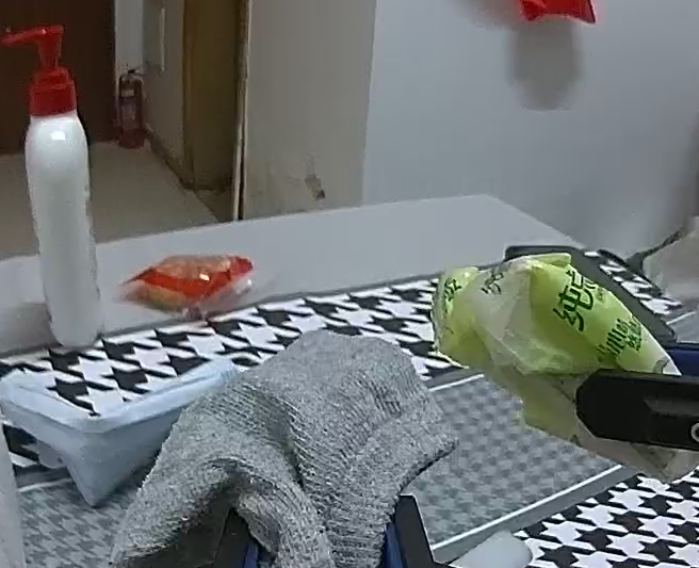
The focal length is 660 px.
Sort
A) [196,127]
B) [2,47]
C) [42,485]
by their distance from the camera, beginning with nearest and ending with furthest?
1. [42,485]
2. [196,127]
3. [2,47]

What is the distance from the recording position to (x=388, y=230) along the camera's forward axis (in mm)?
612

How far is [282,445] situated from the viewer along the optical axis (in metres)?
0.117

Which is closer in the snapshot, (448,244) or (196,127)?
(448,244)

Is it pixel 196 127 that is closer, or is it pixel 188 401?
pixel 188 401

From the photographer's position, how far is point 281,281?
499 millimetres

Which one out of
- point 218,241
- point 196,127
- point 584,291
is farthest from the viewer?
point 196,127

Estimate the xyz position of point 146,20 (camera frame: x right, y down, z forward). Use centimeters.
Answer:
(-113.1, -152.2, 340.8)

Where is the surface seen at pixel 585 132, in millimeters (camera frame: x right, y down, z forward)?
(685, -449, 1794)

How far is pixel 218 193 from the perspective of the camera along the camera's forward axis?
287.7cm

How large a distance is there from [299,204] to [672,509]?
1.650m

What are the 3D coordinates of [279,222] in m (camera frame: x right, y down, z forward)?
(-0.065, -0.058, 0.611)

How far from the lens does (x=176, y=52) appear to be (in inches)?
112.82

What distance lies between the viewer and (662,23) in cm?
176.6

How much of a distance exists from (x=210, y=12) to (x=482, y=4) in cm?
157.5

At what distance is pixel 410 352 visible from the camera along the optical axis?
0.423m

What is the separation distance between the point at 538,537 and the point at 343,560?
0.216 m

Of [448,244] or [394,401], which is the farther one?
[448,244]

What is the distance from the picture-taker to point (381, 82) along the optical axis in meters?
1.446

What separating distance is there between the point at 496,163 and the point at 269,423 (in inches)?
65.33

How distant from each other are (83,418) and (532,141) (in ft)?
5.371

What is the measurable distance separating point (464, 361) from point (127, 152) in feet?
12.023

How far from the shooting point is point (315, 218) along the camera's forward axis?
623 mm
